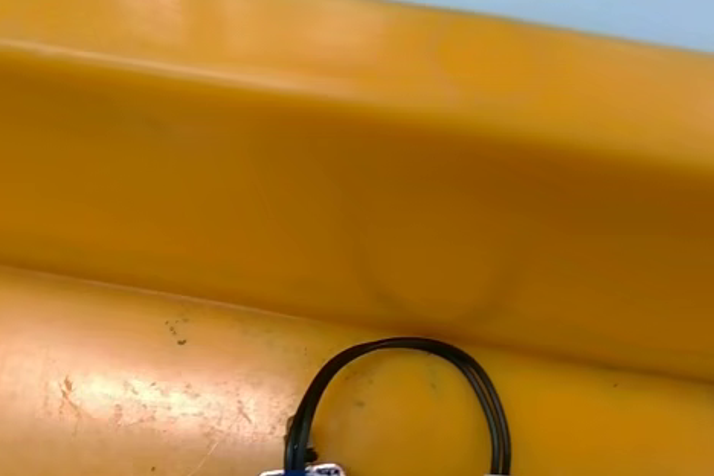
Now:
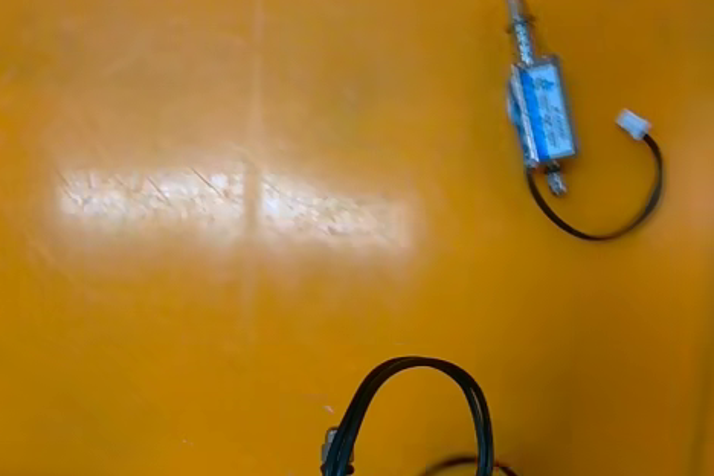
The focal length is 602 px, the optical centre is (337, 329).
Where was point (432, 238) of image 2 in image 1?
out of view
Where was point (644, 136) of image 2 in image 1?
out of view
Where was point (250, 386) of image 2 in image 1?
out of view
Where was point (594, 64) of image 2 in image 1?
out of view
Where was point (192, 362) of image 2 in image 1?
out of view
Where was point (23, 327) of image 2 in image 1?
out of view
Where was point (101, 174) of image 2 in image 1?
out of view
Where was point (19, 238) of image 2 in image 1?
out of view
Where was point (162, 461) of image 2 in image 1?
out of view
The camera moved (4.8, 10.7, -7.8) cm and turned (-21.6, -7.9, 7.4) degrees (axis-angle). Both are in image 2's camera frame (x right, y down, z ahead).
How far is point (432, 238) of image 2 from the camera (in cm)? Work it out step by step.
In image 1: out of view, so can't triangulate
Depth by eye ≈ 19.8 cm
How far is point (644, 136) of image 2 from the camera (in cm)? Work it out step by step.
In image 1: out of view, so can't triangulate
Depth by eye ≈ 18.3 cm
